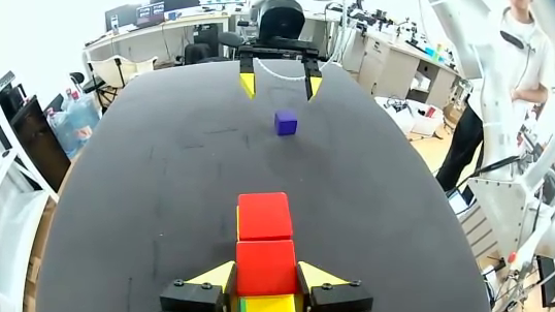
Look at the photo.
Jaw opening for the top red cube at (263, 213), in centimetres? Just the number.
3.0

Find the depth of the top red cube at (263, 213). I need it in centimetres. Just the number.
12.6

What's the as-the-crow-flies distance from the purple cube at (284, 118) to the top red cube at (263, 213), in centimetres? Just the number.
25.0

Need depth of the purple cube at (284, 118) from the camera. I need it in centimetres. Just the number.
34.2

